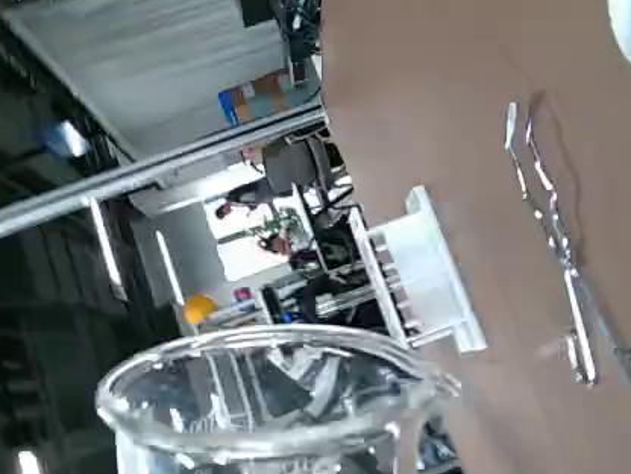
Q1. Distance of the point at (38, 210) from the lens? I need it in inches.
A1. 50.2

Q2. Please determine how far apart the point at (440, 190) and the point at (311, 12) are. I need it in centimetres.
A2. 47.7

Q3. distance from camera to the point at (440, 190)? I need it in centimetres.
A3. 68.3

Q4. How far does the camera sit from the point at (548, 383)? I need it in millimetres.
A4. 555

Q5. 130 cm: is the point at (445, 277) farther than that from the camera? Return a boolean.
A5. false

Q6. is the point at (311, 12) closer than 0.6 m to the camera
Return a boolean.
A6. false

